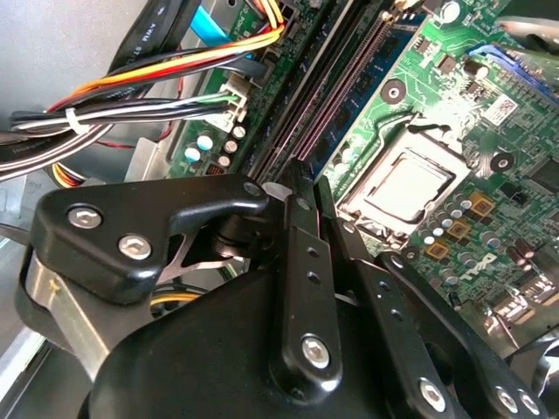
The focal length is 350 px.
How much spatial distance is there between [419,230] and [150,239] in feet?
0.57

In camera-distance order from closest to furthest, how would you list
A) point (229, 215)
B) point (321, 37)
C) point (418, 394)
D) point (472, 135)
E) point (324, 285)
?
point (418, 394) < point (324, 285) < point (229, 215) < point (321, 37) < point (472, 135)

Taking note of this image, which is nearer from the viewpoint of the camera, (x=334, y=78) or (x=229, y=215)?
(x=229, y=215)

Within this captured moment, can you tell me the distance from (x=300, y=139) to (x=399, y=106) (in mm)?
51

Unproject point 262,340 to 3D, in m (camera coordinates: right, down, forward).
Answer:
(-0.003, 0.028, 0.072)

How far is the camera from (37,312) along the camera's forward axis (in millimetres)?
77

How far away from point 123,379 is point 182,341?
0.040 ft

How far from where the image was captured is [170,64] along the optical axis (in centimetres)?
11.3

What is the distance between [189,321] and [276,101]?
0.12 metres

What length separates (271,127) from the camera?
165 millimetres

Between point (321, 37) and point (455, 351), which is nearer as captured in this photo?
point (455, 351)

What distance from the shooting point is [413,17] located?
13.6 centimetres

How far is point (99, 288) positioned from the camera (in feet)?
0.23

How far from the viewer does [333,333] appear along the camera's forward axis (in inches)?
2.87

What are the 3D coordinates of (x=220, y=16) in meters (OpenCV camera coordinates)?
(-0.026, -0.086, 0.154)

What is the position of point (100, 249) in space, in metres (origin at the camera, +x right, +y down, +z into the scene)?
(-0.035, 0.008, 0.068)

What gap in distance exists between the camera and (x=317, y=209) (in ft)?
0.47

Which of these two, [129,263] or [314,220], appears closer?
[129,263]

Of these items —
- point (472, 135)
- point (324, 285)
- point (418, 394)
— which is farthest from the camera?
point (472, 135)

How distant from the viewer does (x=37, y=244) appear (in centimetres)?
7.0

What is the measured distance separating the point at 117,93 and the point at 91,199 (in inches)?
2.22

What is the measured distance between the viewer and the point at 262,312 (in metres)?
0.08

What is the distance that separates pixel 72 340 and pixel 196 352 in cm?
2.7
